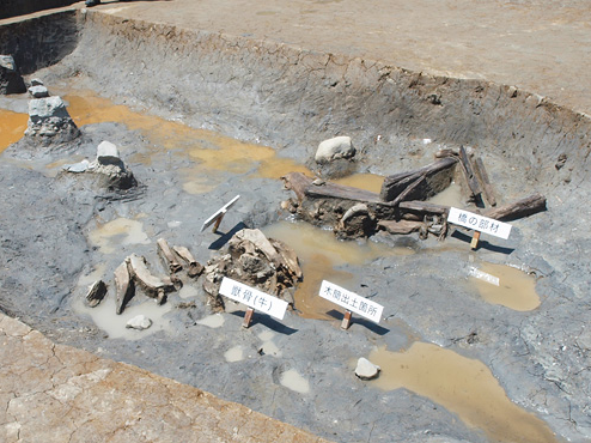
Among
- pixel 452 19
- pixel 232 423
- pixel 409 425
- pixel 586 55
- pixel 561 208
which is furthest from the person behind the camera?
pixel 452 19

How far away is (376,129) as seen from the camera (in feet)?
20.7

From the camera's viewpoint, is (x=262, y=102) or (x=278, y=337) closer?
(x=278, y=337)

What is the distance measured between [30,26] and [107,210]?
4.06 metres

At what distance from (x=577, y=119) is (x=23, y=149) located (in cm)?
504

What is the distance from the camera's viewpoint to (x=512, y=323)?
4.21 meters

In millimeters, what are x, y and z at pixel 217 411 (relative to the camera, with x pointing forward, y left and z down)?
(2754, 349, 842)

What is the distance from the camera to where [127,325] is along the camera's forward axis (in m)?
4.10

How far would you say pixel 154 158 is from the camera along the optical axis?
624cm

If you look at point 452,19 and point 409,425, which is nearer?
point 409,425

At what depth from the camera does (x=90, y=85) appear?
7.91 m

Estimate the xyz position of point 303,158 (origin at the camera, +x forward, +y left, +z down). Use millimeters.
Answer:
(6287, -69, -612)

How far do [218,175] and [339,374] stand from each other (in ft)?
9.02

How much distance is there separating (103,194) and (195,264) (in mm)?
1405

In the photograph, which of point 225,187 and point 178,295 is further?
point 225,187

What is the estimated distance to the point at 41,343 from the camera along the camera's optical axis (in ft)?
9.93

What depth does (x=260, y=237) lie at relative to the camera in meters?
4.75

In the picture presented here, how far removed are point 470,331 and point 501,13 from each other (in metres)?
4.88

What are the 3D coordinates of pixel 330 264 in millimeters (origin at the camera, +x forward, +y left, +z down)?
(4891, -267, 331)

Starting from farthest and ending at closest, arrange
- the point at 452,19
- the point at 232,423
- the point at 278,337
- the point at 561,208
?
the point at 452,19
the point at 561,208
the point at 278,337
the point at 232,423

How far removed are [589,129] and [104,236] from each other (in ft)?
13.0

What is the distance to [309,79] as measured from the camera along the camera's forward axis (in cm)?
660

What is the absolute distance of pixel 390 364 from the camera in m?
3.90
